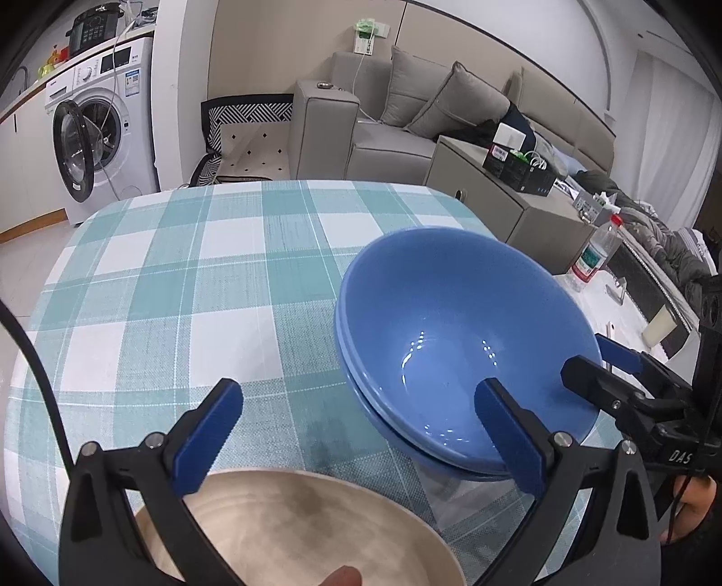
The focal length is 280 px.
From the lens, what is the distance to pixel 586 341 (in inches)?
5.57

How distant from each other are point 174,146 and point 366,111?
1.004m

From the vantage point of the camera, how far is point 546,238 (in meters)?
0.554

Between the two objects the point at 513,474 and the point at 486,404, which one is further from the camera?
the point at 486,404

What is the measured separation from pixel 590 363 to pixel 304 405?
187mm

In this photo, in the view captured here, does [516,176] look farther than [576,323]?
Yes

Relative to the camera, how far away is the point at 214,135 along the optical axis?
4.116 ft

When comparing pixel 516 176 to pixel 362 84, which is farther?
pixel 362 84

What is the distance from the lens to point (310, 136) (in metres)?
0.813

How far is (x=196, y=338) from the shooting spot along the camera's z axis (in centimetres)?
20.3

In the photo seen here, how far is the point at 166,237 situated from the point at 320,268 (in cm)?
20.3

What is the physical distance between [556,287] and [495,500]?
0.171 metres

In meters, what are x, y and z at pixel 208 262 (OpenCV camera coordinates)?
(-0.161, -0.040, 0.262)

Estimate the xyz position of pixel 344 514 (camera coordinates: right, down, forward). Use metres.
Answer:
(-0.008, 0.124, 0.124)

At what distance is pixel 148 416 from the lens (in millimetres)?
148

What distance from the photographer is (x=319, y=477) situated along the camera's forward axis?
0.396 ft

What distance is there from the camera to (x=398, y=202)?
425mm
